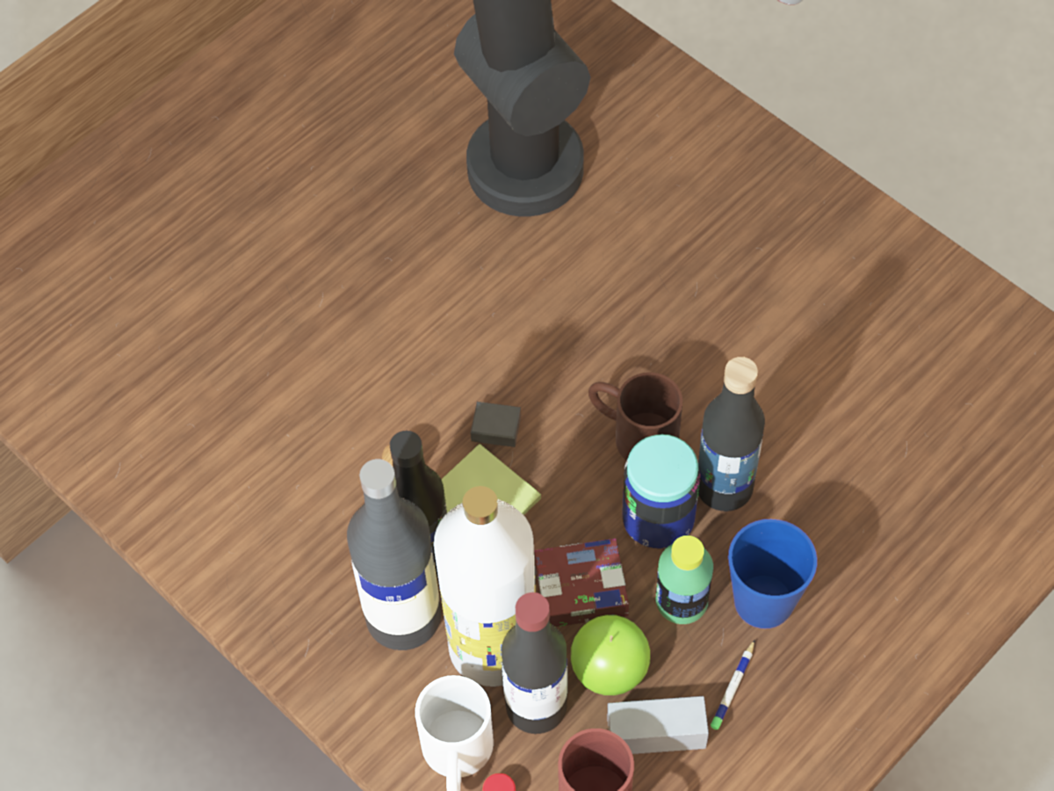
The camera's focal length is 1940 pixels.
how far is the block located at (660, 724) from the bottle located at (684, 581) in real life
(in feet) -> 0.5ft
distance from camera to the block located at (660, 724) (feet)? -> 6.0ft
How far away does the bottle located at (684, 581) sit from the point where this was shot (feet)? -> 6.1ft
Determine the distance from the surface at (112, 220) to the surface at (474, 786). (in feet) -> 2.6ft
